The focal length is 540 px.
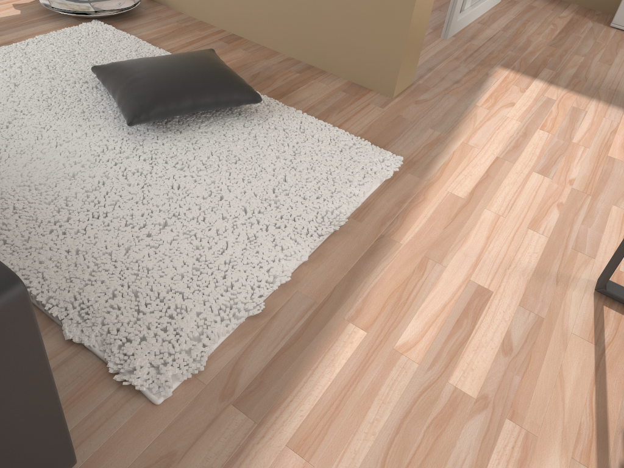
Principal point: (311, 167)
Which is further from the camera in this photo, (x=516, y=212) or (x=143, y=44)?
(x=143, y=44)

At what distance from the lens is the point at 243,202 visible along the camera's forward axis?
6.40ft

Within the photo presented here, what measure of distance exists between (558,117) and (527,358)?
1.67 metres

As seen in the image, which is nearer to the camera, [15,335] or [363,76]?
[15,335]

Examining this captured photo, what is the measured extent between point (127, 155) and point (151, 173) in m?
0.14

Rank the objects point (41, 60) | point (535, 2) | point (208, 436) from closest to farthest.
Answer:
point (208, 436), point (41, 60), point (535, 2)

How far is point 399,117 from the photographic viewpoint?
2.66 meters

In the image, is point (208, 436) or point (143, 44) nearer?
point (208, 436)

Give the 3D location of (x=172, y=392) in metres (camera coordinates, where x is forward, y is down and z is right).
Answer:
(1.35, 0.57, -0.35)

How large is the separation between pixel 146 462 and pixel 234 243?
0.71m

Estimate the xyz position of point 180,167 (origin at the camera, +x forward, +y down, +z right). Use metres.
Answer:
(2.07, 0.00, -0.51)

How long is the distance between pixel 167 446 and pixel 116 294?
0.47 meters

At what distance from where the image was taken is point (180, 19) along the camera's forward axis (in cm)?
332

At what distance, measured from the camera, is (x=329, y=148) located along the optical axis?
230 cm

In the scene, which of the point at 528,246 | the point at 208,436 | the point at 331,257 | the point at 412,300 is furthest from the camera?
the point at 528,246

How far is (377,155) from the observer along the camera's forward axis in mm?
2304

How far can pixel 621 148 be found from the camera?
8.77 feet

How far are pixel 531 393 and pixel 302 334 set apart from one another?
658 millimetres

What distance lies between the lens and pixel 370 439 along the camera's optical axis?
52.7 inches

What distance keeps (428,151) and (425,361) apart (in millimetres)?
1119

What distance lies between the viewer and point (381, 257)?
1.86 metres

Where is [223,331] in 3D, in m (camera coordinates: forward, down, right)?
(1.50, 0.46, -0.25)

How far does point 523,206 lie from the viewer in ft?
7.18
